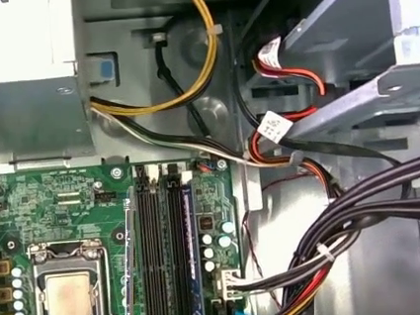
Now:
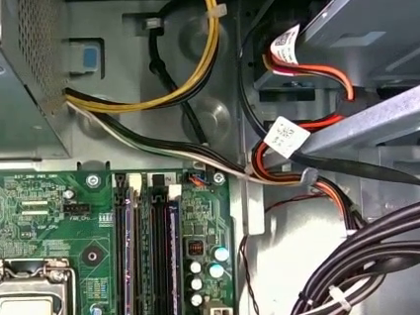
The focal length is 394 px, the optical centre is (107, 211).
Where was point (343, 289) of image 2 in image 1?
[328, 245]
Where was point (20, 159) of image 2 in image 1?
[52, 159]
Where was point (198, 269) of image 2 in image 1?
[209, 241]
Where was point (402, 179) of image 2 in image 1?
[370, 155]
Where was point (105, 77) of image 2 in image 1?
[120, 85]
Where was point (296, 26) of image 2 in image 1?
[278, 38]
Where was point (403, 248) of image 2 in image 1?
[372, 208]
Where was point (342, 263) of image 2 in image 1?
[326, 225]
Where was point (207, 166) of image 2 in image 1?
[211, 155]
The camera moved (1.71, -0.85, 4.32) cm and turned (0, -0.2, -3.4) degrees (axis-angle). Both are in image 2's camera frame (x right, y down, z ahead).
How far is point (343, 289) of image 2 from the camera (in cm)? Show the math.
Same point in image 1: (328, 245)
Lens distortion: small
With the camera's turn undone = (328, 245) rotated by (0, 0.2, 3.4) degrees = (327, 258)
Parallax in y = 258 − 289 = -31 px
Pixels from centre = 258 − 211 = 47 px
Depth = (focal length × move down − pixels from centre × move ahead) / parallax = (394 × (-0.85) − 47 × 4.32) / (-31) = (-334.9 − 203.04) / (-31) = -537.94 / (-31) = 17.4 cm
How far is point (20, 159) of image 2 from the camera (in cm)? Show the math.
Same point in image 1: (52, 159)
Lens distortion: small
With the camera's turn undone = (52, 159) rotated by (0, 0.2, 3.4) degrees = (57, 156)
Parallax in x = 57 − 20 = 37 px
Pixels from centre = 57 − 107 = -50 px
Depth = (focal length × move right − pixels from centre × move ahead) / parallax = (394 × 1.71 − (-50) × 4.32) / 37 = (673.74 − (-216)) / 37 = 889.74 / 37 = 24.0 cm
